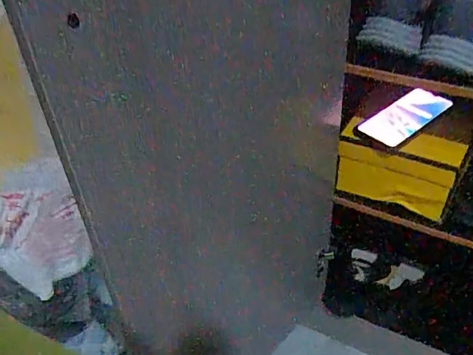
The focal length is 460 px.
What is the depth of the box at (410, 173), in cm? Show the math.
Endpoints: (337, 146), (454, 184)
Actual size ≈ 19.0 cm
Size in pixels = sqrt((454 - 337)^2 + (184 - 146)^2) = 123 px
Depth = focal length * actual size / size in pixels = 460 * 19.0 / 123 = 71.1 cm
